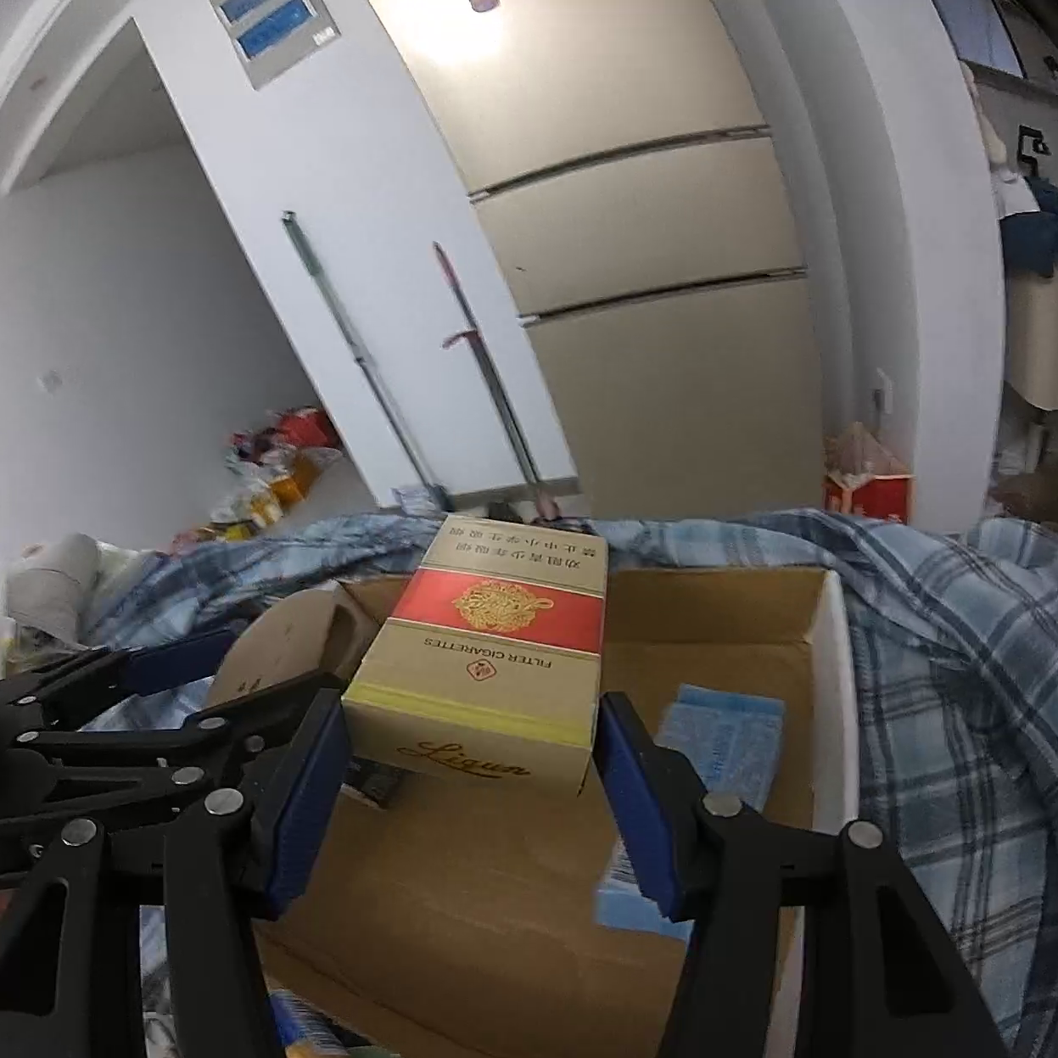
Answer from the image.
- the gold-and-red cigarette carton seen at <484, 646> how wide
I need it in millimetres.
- About 56 mm
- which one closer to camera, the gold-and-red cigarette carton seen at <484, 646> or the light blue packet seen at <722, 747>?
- The gold-and-red cigarette carton
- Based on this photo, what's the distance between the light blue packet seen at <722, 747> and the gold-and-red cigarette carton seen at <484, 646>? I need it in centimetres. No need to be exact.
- About 9 cm
